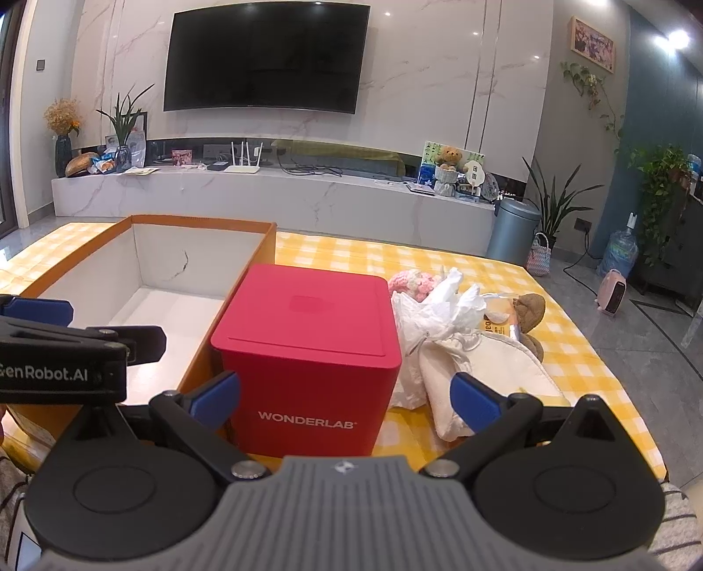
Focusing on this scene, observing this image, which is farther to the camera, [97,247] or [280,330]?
[97,247]

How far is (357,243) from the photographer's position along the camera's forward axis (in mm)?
654

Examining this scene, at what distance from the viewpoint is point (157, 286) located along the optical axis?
41.8cm

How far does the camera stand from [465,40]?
142.2 cm

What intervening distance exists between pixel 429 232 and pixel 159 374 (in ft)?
5.61

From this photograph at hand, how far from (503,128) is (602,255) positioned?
137.3 centimetres

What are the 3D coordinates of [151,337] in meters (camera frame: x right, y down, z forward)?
(-0.097, 0.021, 0.143)

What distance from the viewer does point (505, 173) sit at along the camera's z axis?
6.044 feet

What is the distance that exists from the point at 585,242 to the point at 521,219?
3.558 feet

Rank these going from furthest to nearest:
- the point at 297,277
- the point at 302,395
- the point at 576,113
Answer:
the point at 576,113 → the point at 297,277 → the point at 302,395

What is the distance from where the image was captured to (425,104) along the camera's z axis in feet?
5.45

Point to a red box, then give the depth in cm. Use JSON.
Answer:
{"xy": [308, 352], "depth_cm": 18.6}

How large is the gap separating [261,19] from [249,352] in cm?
201.5

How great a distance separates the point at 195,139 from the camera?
1.79 metres

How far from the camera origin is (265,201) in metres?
1.75

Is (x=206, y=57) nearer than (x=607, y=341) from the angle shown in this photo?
No

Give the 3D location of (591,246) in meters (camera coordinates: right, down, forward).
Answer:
(1.937, -0.392, 2.043)

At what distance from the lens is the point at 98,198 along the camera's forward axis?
1.71 metres

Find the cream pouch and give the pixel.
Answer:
[479,374]
